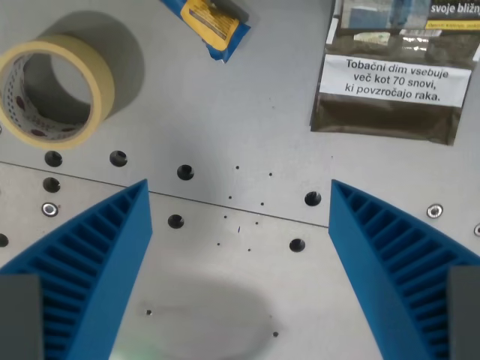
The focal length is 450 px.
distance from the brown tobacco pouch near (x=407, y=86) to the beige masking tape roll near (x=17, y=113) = 36 cm
